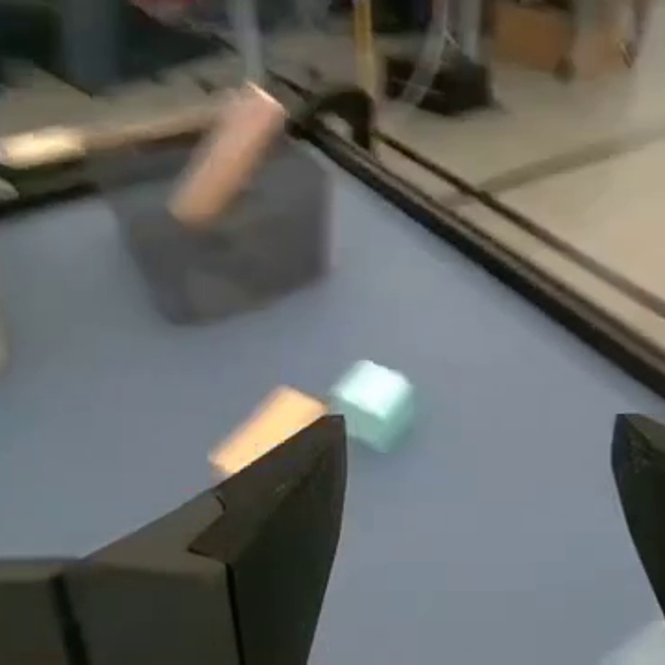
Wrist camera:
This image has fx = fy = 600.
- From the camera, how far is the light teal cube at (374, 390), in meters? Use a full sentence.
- The estimated depth of the light teal cube at (374, 390) from the camera is 0.324 m.
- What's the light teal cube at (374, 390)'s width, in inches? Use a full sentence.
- Edge to edge, the light teal cube at (374, 390) spans 1.9 in.
